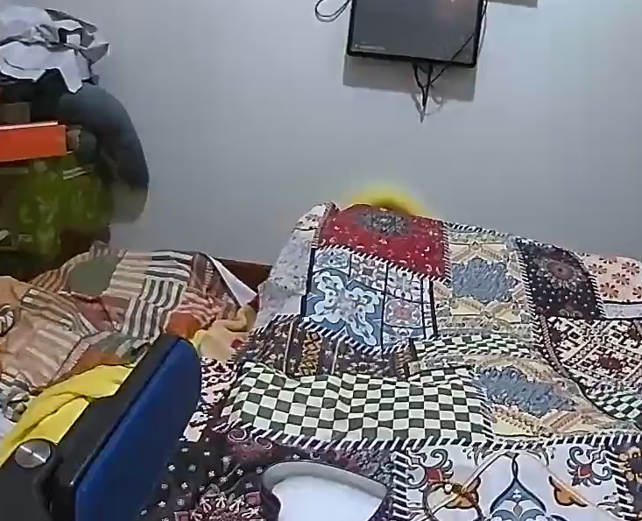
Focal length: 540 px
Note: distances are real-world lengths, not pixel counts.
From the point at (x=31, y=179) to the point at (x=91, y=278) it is 0.50 m.
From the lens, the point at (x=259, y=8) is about 1.62 m away.
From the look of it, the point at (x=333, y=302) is 0.82 m from the camera.
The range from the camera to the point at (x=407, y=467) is 0.46 m.
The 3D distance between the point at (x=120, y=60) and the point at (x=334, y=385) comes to 1.63 m.
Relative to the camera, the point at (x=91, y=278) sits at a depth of 1.20 m.
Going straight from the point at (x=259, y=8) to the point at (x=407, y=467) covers 1.56 m.
